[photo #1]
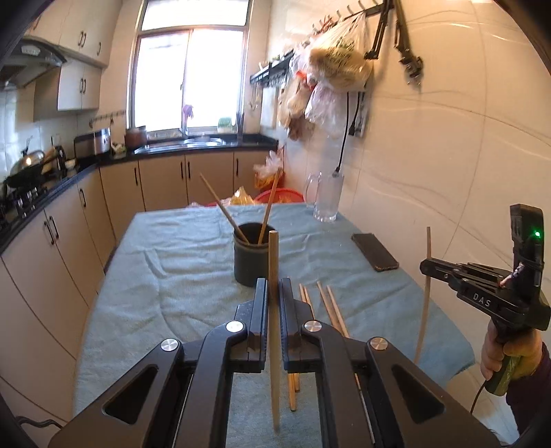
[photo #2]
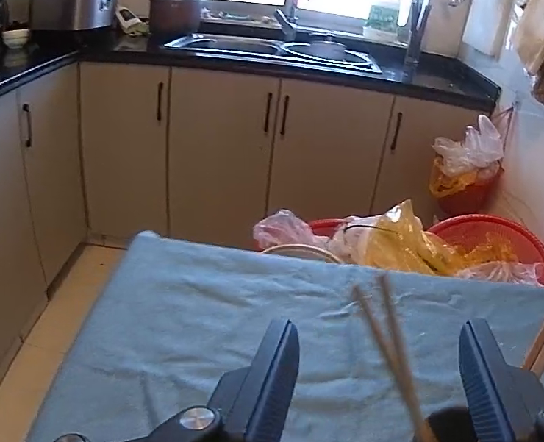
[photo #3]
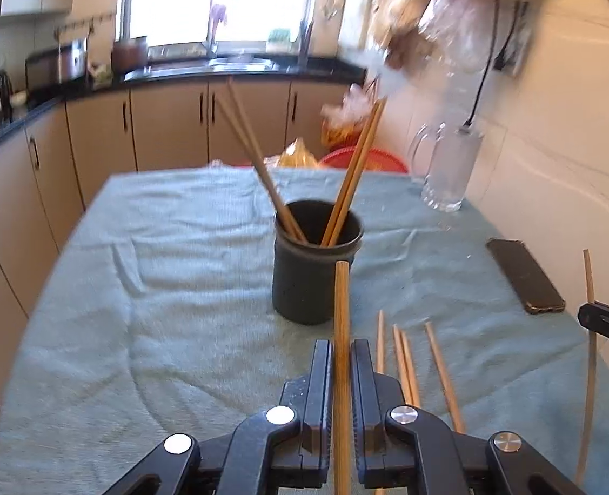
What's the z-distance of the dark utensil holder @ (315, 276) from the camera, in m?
0.29
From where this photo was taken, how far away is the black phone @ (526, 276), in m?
0.41
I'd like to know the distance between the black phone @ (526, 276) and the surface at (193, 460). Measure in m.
0.50
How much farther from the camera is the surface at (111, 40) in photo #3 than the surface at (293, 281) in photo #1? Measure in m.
1.00
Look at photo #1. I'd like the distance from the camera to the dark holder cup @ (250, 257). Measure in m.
0.36
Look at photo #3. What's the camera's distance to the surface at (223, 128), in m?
1.44
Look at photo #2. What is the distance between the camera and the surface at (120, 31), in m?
1.71
